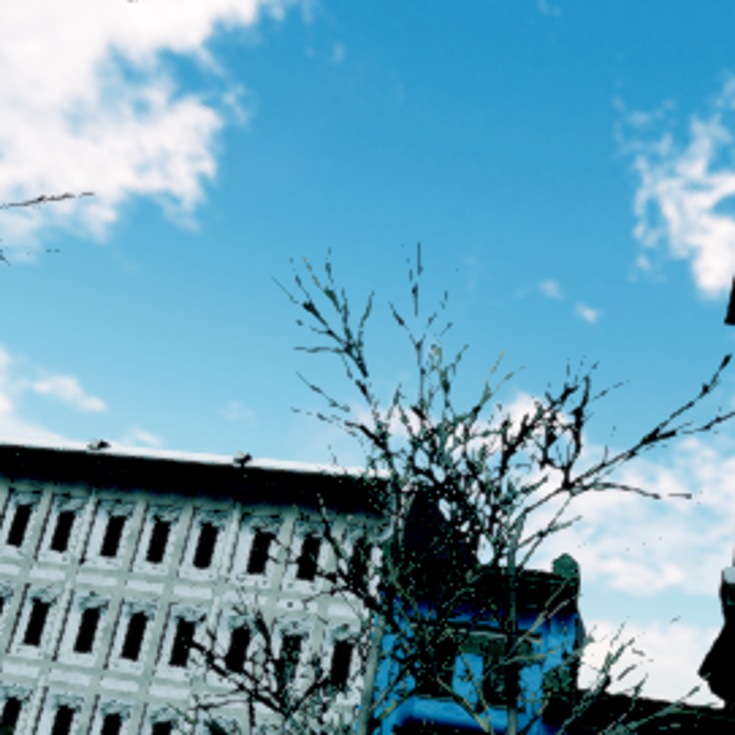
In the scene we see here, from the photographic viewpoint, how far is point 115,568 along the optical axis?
27.6m

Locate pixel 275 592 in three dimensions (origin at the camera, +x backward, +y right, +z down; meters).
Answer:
(-25.46, -2.66, 6.80)

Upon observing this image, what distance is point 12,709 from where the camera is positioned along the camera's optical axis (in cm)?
2646

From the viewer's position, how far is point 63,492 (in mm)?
29163

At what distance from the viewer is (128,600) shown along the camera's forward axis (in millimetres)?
26958

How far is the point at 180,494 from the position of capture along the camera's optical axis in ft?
91.6

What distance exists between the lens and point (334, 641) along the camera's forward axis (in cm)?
2445

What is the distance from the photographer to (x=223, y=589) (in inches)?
1023

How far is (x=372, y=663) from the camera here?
9817mm

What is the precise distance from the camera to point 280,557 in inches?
1021
